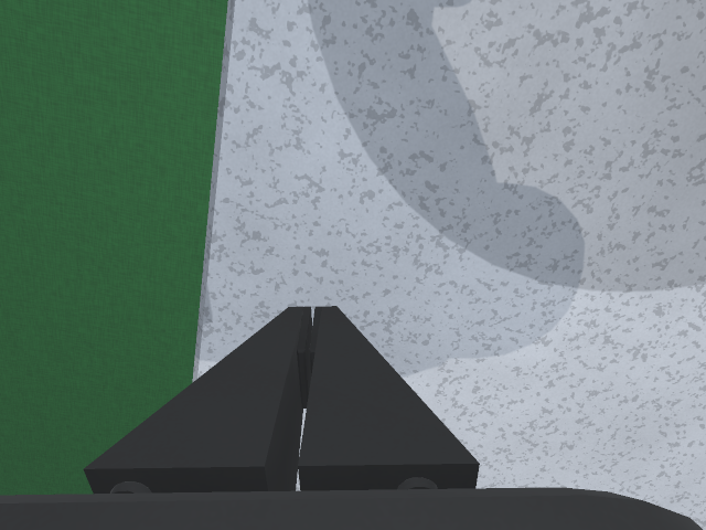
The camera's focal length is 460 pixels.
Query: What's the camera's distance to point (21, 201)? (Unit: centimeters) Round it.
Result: 89 cm
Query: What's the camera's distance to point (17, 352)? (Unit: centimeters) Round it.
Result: 107 cm
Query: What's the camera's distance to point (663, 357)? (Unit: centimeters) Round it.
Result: 15 cm
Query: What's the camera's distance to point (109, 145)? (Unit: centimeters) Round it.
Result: 84 cm
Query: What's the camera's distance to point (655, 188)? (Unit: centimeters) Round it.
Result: 12 cm
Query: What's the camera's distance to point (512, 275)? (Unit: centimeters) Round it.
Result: 14 cm
